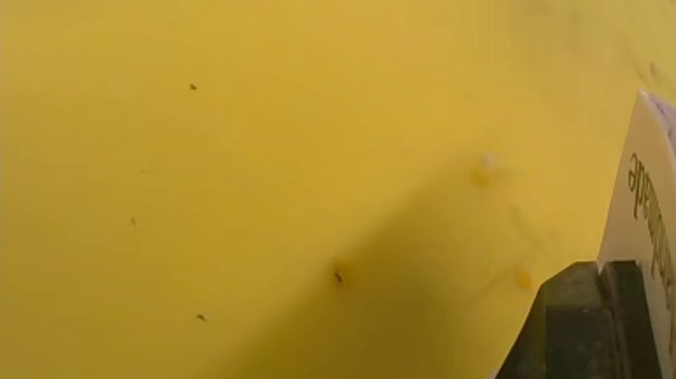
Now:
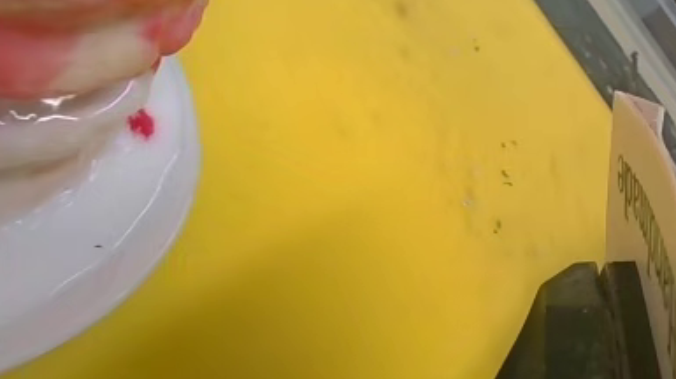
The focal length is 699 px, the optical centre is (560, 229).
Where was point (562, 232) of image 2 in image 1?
[605, 7]
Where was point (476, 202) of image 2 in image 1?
out of view
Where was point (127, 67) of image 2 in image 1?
out of view
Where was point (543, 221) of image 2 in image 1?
out of view
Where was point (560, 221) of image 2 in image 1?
out of view
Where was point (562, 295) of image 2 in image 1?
on the gripper
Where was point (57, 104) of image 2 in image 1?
out of view
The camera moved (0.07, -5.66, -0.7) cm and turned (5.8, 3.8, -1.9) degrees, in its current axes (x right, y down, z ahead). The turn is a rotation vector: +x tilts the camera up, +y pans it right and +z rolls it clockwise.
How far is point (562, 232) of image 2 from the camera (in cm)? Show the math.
In image 1: (605, 7)
Lens distortion: small
Without the rotation = (605, 7) rotated by (-5.8, -3.8, 1.9) degrees = (564, 84)
Disparity in y = 84 - 232 = -148 px
Pixels from centre = 84 - 229 = -145 px
Depth = (focal length × move down - pixels from centre × move ahead) / disparity = (699 × (-5.66) - (-145) × (-0.7)) / (-148) = (-3956.34 - 101.5) / (-148) = -4057.84 / (-148) = 27.4 cm
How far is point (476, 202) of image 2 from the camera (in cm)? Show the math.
In image 1: out of view, so can't triangulate
Depth ≈ 23.6 cm
